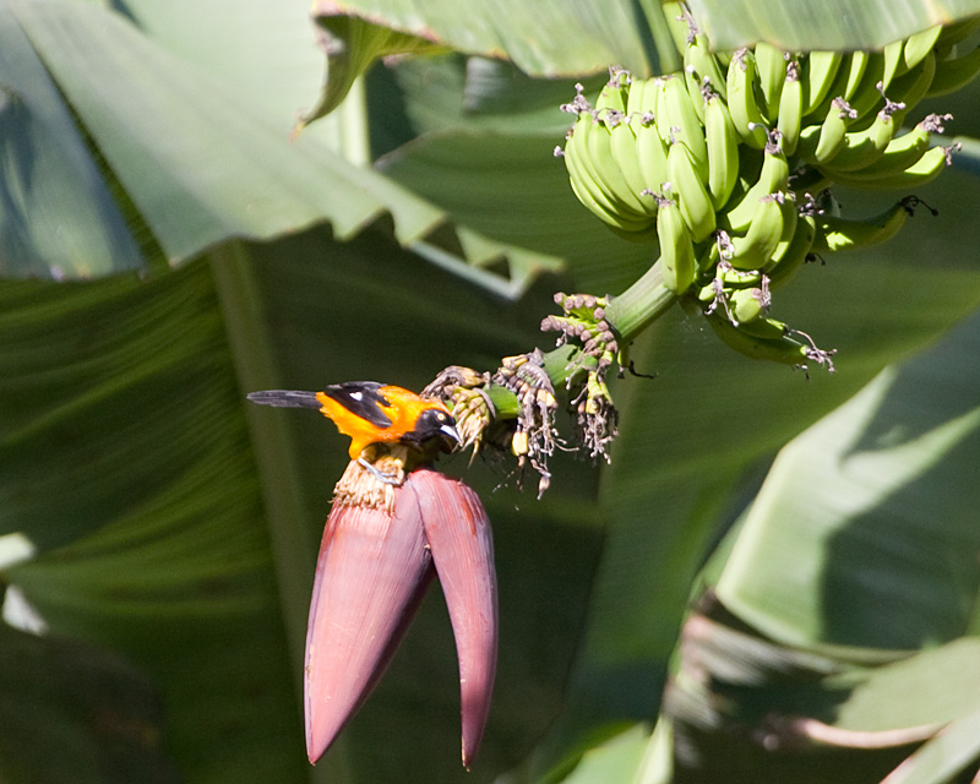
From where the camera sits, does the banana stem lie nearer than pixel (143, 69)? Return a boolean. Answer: true
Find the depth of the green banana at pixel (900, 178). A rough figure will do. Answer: The green banana at pixel (900, 178) is at a depth of 1.5 m.
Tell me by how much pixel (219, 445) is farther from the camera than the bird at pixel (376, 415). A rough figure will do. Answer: Measured from the camera, pixel (219, 445) sits behind the bird at pixel (376, 415) by 0.7 m.
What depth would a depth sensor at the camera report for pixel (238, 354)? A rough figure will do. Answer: Pixel (238, 354) sits 1.7 m from the camera.
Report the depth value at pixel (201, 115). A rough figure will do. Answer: The z-distance from the camera to pixel (201, 115) is 1.5 m.
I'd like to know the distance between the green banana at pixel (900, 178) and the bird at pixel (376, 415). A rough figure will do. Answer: The segment joining the green banana at pixel (900, 178) and the bird at pixel (376, 415) has a length of 0.6 m.
